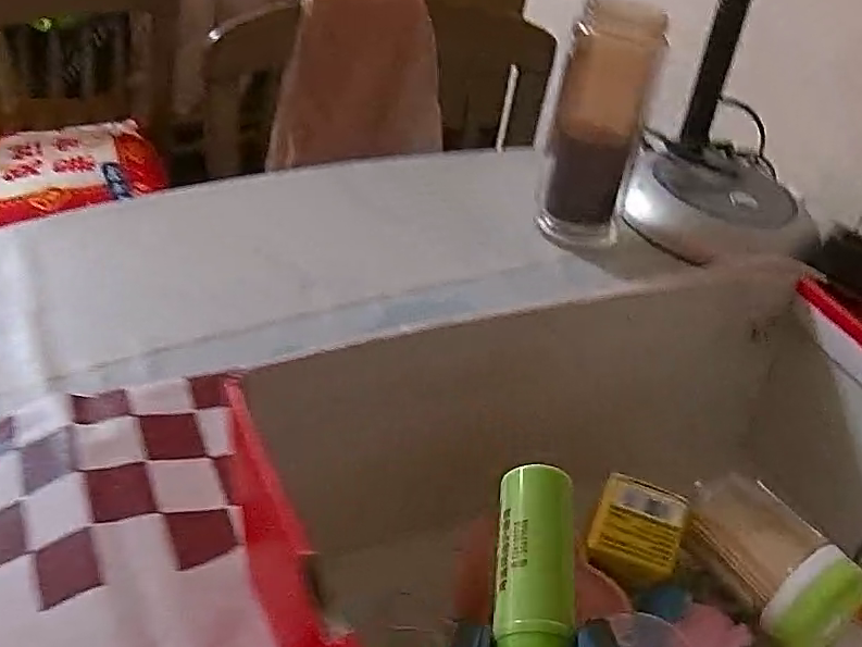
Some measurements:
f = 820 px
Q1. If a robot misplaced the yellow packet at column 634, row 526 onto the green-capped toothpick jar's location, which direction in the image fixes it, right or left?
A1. left

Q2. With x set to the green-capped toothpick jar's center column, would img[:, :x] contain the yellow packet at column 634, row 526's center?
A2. yes

